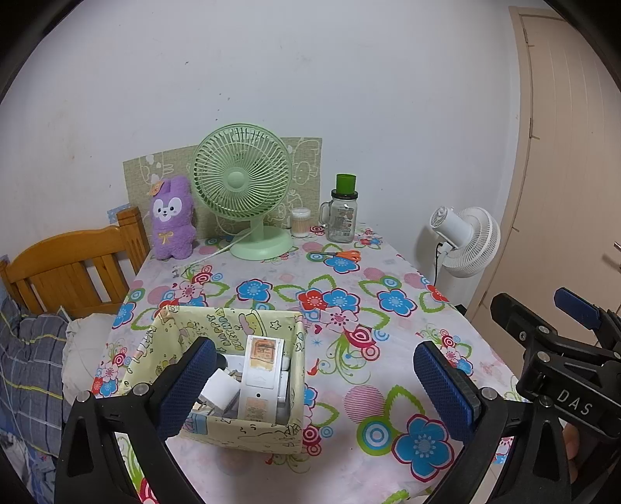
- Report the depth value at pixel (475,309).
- about 124.8 cm
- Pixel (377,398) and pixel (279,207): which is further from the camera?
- pixel (279,207)
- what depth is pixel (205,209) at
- about 63.2 cm
